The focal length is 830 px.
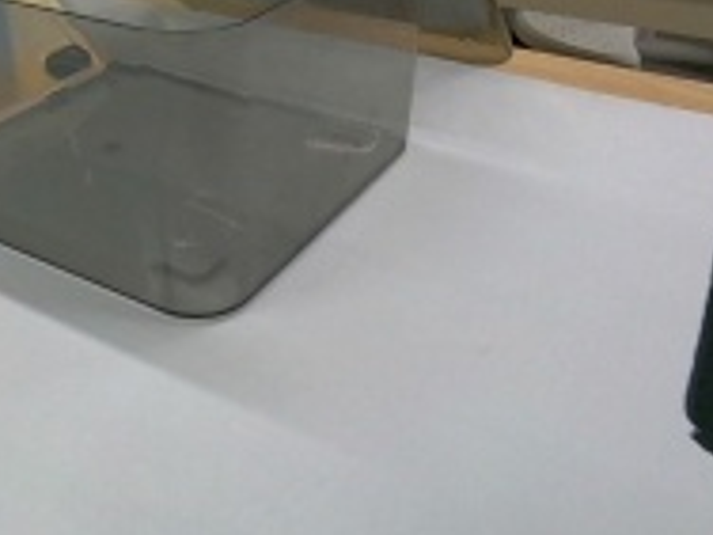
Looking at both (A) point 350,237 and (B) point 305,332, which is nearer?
(B) point 305,332

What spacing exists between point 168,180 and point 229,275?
4.1 centimetres

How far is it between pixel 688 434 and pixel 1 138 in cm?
22.6

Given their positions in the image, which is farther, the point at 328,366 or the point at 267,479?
the point at 328,366

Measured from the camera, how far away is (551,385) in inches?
10.09

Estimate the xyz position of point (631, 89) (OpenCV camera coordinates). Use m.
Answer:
(0.154, -0.102, 0.493)

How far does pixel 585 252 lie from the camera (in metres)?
0.32

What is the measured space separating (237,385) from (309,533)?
0.05 metres

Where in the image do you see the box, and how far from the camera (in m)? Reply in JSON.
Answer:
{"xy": [183, 115], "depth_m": 0.224}

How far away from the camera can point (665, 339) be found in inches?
10.97

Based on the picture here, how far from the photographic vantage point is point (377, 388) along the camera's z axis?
248 mm

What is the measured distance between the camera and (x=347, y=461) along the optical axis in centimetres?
22.5

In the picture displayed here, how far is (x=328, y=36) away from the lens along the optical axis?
26.2cm

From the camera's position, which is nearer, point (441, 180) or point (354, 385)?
point (354, 385)

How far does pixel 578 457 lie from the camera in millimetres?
234

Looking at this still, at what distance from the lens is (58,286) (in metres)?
0.28

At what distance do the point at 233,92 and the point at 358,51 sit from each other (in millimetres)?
78

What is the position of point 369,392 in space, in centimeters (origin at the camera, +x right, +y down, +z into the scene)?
(0.3, 3.6, 24.6)
